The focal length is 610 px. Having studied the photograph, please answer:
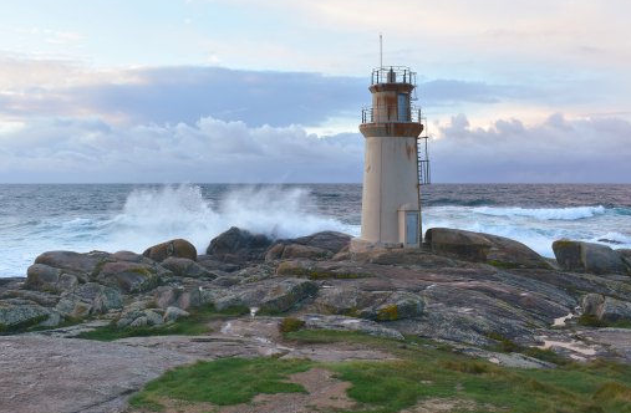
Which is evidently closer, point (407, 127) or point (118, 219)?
point (407, 127)

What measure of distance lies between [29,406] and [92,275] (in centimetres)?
2018

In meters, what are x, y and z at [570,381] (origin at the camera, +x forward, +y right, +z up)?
(14.00, 5.74, -3.94)

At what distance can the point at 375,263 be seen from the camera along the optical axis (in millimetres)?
29220

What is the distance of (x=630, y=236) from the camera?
57018 millimetres

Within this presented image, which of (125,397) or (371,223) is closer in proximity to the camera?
(125,397)

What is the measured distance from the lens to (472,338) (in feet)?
59.8

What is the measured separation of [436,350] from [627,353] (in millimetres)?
5975

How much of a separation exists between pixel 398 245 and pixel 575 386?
17228mm

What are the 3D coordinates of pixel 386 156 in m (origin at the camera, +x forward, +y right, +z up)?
(30.45, 3.50, 2.49)

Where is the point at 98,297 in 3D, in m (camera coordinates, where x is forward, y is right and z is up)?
(20.85, -7.41, -3.13)

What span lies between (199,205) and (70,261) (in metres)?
36.9

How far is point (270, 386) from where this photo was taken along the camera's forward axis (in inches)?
455

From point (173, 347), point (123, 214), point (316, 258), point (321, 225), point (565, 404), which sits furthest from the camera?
point (123, 214)

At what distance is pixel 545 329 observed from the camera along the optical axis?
20.3m

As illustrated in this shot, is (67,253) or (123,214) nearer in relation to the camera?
(67,253)

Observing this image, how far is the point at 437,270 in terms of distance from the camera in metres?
26.7

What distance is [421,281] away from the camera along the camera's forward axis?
2405 cm

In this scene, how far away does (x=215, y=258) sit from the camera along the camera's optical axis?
42.7 m

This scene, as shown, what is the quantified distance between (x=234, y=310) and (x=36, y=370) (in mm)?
8569

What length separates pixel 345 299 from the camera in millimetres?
20908

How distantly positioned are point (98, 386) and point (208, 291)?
420 inches

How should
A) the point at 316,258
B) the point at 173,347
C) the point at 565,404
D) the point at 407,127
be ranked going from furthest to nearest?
the point at 316,258
the point at 407,127
the point at 173,347
the point at 565,404
